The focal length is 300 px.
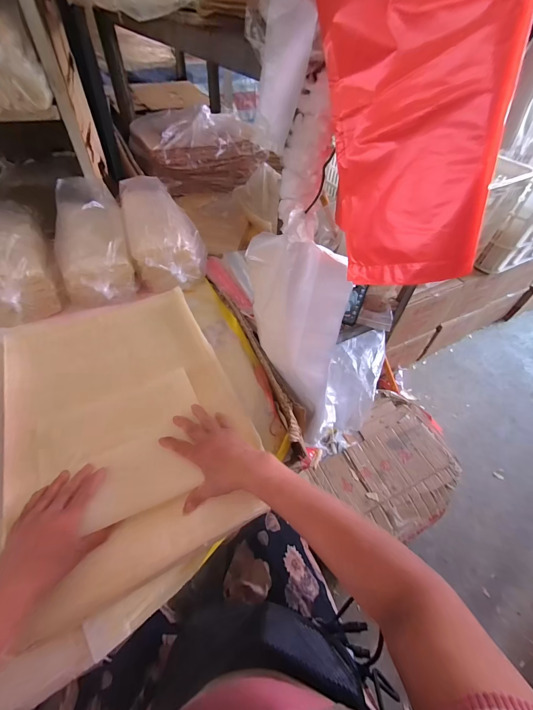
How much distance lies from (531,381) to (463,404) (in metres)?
0.378

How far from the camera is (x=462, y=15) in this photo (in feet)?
0.557

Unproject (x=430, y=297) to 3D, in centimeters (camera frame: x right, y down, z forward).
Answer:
(53.3, -18.7, 96.4)

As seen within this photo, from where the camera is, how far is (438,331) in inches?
45.95

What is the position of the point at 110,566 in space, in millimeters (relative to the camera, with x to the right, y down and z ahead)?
(-187, 253, 355)

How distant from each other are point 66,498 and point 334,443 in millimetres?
715

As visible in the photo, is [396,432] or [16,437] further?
[396,432]

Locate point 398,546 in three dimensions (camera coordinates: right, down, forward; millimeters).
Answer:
(124, 181, 279)

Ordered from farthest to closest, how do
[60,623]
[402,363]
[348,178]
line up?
[402,363], [60,623], [348,178]

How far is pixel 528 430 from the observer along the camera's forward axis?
3.609 feet

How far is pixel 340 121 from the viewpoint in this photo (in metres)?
0.232

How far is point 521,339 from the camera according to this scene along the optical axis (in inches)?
55.49

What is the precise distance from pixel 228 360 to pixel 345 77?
0.431 meters

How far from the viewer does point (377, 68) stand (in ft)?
0.673

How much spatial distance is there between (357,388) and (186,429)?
0.387 meters

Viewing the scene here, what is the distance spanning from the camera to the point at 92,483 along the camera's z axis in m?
0.396

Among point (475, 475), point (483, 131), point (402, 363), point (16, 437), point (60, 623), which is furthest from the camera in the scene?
point (402, 363)

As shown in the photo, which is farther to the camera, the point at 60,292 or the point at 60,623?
the point at 60,292

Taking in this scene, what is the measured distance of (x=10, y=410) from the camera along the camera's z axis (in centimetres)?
46.3

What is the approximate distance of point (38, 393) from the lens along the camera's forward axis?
0.487m

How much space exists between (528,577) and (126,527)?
1.091 m

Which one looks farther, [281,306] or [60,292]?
[60,292]

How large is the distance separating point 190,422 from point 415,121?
1.377 ft
